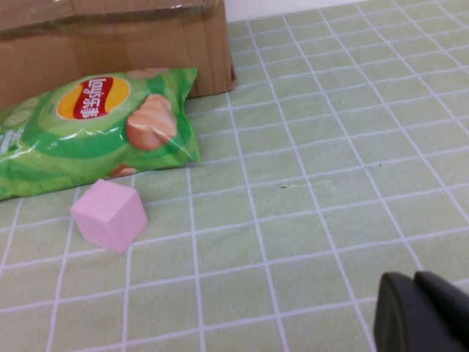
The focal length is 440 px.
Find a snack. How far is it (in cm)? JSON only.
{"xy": [116, 125], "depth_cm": 36.3}
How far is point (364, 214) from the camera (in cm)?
33.7
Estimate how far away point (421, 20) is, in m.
0.557
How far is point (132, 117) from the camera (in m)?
0.363
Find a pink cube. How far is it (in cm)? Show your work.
Position in the image: (110, 216)
Edge pixels: (86, 191), (135, 237)
Apparent span = sqrt((135 - 86)^2 + (237 - 191)^2) = 67 px
Real span: about 5.0 cm
Depth = focal length * real span / apparent span = 440 * 5.0 / 67 = 32.8 cm
